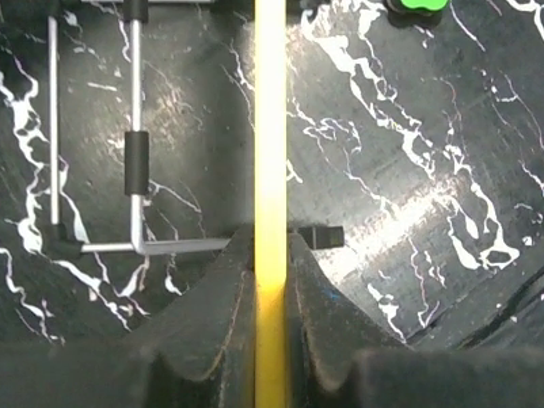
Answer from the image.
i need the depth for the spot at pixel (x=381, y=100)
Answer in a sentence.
Along the camera's viewing axis, the spot at pixel (x=381, y=100) is 383 millimetres out.
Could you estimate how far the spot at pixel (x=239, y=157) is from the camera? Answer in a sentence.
The camera is separated from the spot at pixel (x=239, y=157) by 365 millimetres.
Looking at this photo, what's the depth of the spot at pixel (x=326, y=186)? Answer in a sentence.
From the lens, the spot at pixel (x=326, y=186) is about 375 millimetres away.
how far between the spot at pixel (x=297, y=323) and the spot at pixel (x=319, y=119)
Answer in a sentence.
Measured point to point, the spot at pixel (x=297, y=323) and the spot at pixel (x=319, y=119) are 296 millimetres apart.
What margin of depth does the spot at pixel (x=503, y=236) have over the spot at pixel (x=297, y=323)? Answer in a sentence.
Seen from the camera, the spot at pixel (x=503, y=236) lies further off than the spot at pixel (x=297, y=323) by about 307 millimetres.
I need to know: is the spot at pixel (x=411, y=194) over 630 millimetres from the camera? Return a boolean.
False
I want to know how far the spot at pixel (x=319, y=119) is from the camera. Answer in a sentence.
Relative to the camera, the spot at pixel (x=319, y=119) sits at a depth of 375 millimetres.
